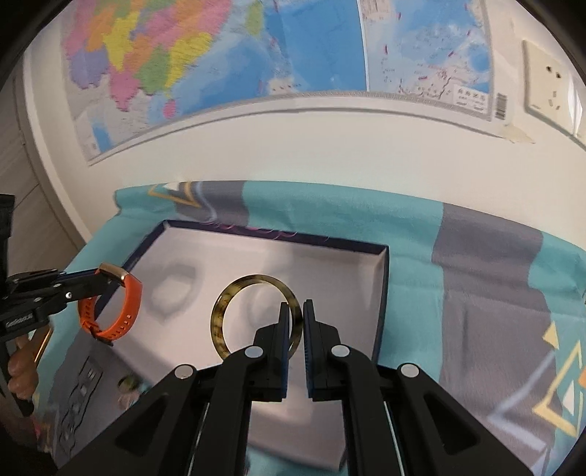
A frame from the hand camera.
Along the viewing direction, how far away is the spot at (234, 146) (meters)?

The camera is 0.271 meters from the spot at (234, 146).

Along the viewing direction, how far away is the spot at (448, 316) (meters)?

The camera is 0.161 meters from the spot at (448, 316).

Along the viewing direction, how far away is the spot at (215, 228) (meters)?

The camera is 0.258 meters from the spot at (215, 228).

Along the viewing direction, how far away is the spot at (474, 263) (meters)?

The camera is 0.211 meters from the spot at (474, 263).

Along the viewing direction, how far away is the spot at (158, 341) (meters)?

The camera is 0.184 meters from the spot at (158, 341).

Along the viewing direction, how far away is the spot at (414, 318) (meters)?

The camera is 0.170 meters from the spot at (414, 318).

